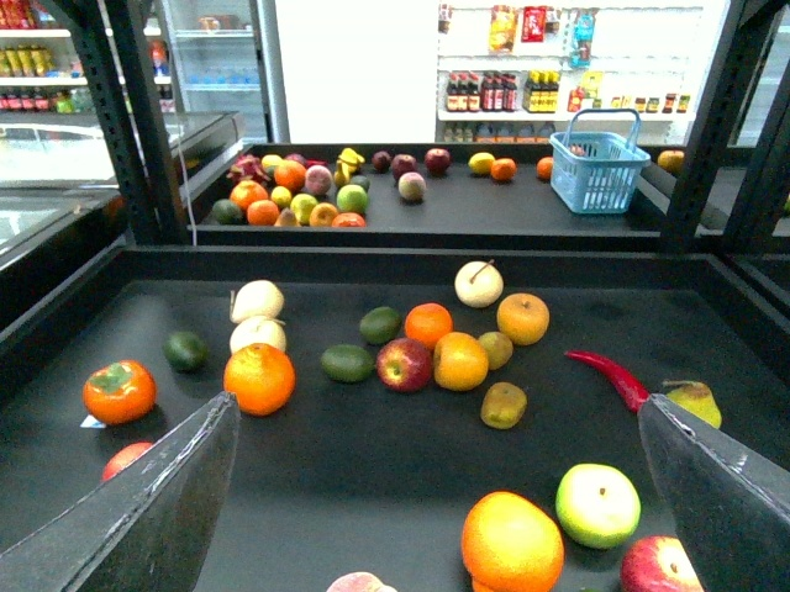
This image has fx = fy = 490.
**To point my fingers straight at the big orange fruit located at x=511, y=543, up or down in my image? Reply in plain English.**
Move down in the image.

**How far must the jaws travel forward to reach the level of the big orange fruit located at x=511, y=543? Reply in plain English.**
Close to 8 inches.

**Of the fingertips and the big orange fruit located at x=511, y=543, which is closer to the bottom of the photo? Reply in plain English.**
The big orange fruit located at x=511, y=543 is closer to the bottom edge than the fingertips.

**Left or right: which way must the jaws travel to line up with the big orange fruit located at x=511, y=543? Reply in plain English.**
From what I can see, right.

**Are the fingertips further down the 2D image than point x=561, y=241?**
Yes.

